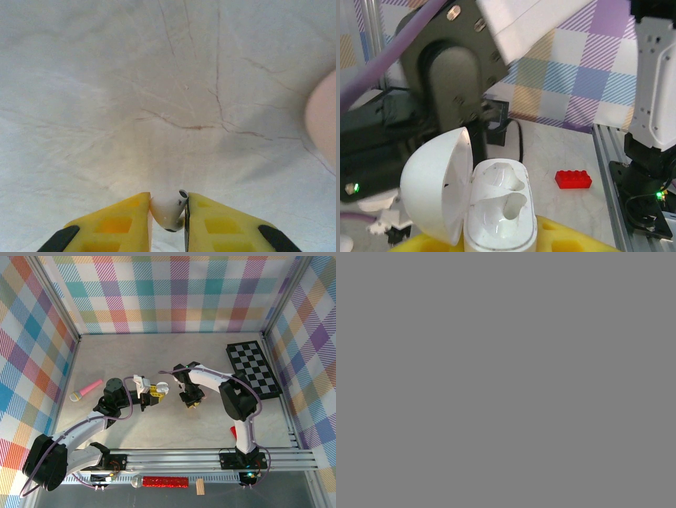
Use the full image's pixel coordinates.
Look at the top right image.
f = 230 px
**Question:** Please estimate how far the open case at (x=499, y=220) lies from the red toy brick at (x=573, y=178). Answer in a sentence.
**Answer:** The distance from the open case at (x=499, y=220) to the red toy brick at (x=573, y=178) is 16.4 inches.

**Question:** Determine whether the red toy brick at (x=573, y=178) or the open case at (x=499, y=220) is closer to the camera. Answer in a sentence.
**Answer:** Between the red toy brick at (x=573, y=178) and the open case at (x=499, y=220), the one closer to the camera is the open case.

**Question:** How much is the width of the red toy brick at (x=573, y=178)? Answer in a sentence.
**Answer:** The red toy brick at (x=573, y=178) is approximately 1.4 inches in width.

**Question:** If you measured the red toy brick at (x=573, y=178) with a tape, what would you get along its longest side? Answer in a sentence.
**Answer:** Lengthwise, the red toy brick at (x=573, y=178) comes in at around 2.8 inches.

